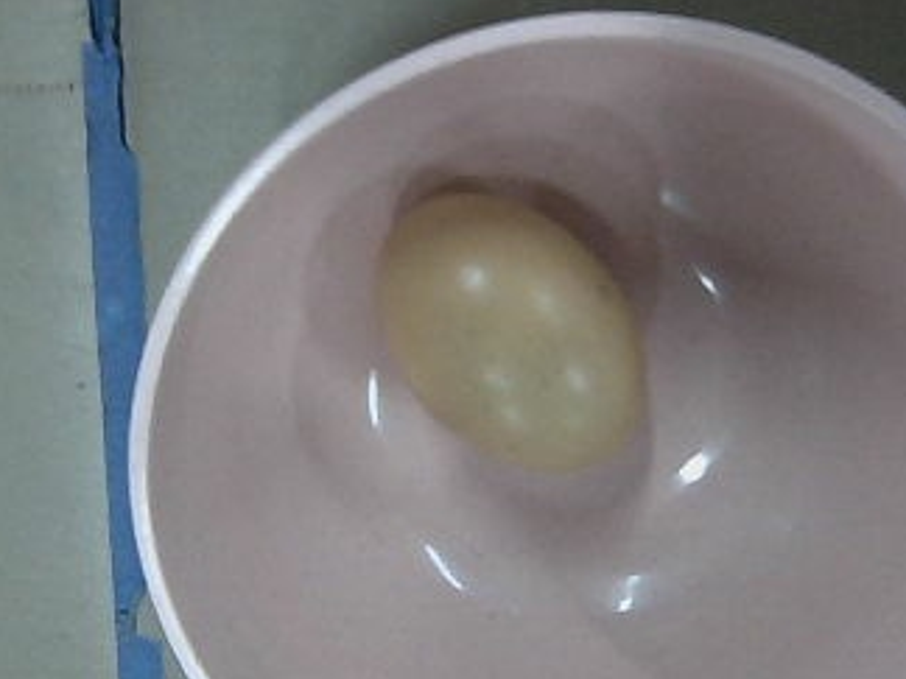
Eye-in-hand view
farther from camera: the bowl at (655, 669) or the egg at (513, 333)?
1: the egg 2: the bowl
2
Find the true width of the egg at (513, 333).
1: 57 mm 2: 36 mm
1
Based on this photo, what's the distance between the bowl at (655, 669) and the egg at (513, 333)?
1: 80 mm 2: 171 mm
1
